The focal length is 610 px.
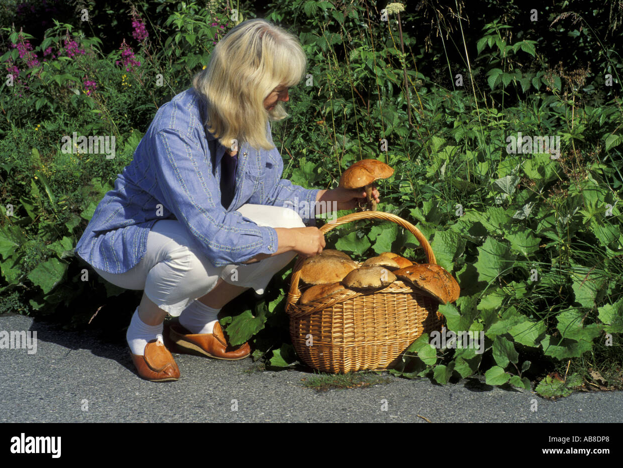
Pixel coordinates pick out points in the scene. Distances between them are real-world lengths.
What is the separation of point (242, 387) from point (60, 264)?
160 centimetres

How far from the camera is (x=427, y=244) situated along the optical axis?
307 centimetres

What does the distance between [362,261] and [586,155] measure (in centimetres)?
175

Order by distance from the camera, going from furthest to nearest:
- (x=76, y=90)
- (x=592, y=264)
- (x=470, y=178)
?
(x=76, y=90) → (x=470, y=178) → (x=592, y=264)

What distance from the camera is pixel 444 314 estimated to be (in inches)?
117

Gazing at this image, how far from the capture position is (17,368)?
10.6ft

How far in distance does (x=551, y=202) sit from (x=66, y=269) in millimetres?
2906

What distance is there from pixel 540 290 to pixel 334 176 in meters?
1.54

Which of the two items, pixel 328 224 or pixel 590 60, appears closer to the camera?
pixel 328 224

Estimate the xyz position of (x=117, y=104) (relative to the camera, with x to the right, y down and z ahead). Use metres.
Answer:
(-1.57, -1.05, 4.95)

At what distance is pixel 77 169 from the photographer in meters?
4.23

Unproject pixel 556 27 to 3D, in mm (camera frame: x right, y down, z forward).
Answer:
(2125, -1791, 5326)

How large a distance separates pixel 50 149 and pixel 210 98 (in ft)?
8.61

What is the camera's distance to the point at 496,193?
3.66 m

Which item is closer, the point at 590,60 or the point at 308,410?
the point at 308,410

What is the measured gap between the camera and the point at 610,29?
5053mm

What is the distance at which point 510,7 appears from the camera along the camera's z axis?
5.27 meters

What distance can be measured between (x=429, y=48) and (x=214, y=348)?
11.0 feet

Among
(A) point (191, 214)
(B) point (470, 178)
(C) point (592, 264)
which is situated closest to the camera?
(A) point (191, 214)

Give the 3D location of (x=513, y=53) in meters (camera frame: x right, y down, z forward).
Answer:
(1.60, -1.43, 4.86)

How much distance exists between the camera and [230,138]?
2802 millimetres

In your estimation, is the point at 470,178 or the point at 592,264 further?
the point at 470,178

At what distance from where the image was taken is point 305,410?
2.72 metres
